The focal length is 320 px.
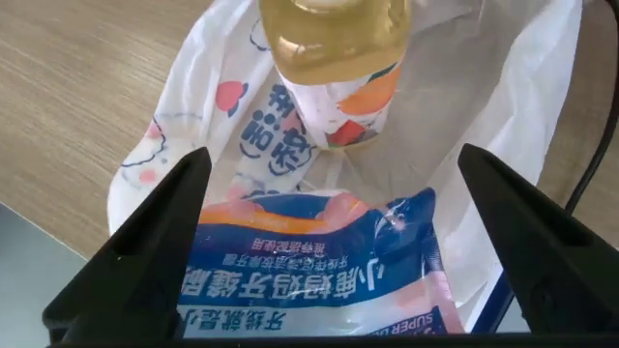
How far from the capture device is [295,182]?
0.809 feet

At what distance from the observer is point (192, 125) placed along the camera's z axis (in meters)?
0.25

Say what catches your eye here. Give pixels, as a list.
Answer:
- bottle (333, 58)

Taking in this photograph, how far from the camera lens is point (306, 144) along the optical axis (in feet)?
0.83
